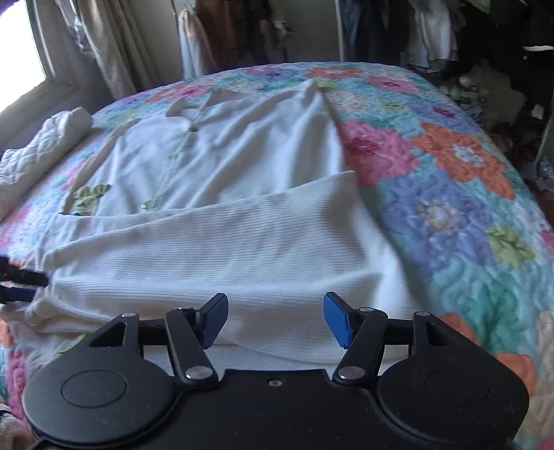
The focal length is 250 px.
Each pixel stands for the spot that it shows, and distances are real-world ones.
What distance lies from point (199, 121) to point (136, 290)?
0.370 m

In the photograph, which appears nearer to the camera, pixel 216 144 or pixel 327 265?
pixel 327 265

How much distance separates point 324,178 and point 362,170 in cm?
7.1

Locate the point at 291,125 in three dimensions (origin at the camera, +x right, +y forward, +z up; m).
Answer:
(0.027, 0.393, 0.188)

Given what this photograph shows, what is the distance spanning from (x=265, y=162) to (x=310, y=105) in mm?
210

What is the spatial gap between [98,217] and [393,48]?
1.250 m

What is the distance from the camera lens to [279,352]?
0.584 feet

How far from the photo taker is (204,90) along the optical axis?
64.9 centimetres

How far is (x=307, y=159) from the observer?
30.6 centimetres

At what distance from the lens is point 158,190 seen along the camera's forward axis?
32.2 cm

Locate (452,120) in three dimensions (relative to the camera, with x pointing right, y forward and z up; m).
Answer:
(0.334, 0.360, 0.227)

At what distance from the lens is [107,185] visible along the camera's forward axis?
0.350 meters

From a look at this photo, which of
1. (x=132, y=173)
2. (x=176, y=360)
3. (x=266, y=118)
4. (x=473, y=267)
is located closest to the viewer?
(x=176, y=360)

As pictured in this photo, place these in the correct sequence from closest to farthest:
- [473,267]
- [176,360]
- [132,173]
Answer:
[176,360] < [473,267] < [132,173]

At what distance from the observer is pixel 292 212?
0.797ft

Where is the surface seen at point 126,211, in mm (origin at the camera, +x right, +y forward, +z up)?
(-199, 307, 40)

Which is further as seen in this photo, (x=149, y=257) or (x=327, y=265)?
(x=149, y=257)

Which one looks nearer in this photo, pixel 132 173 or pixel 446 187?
pixel 446 187

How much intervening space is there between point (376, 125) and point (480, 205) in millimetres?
208

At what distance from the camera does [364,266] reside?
0.203 m

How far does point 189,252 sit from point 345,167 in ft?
0.646

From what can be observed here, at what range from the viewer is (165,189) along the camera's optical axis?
1.050 feet

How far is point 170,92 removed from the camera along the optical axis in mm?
753
